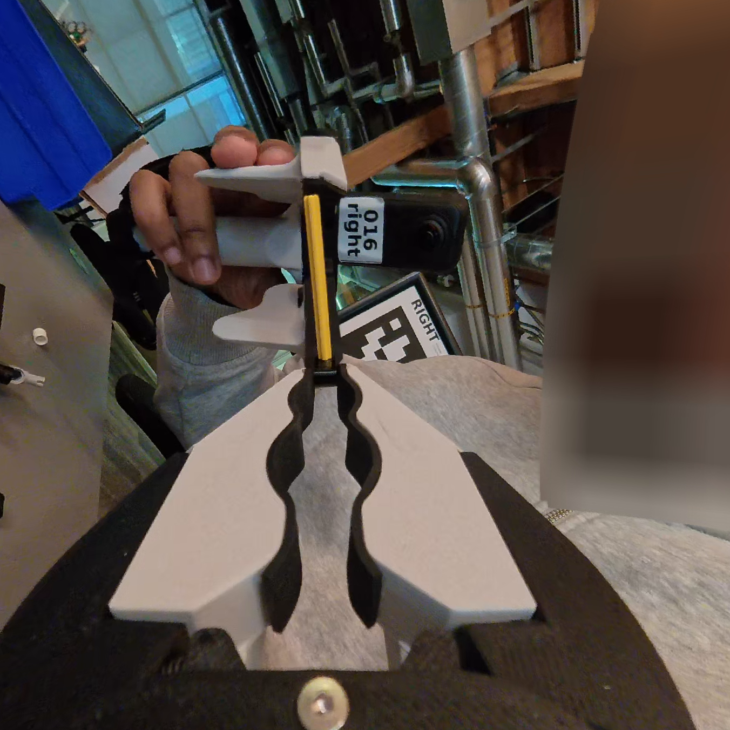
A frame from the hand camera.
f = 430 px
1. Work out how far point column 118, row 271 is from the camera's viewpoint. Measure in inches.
It's 86.8 inches away.
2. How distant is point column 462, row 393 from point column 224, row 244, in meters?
I get 0.210 meters.
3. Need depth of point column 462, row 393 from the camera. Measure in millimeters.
Point column 462, row 393 sits about 352 millimeters away.
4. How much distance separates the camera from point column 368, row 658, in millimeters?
210 millimeters from the camera.
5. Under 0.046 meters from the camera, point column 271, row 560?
no
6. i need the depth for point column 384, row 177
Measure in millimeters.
Estimated at 3462 millimeters.
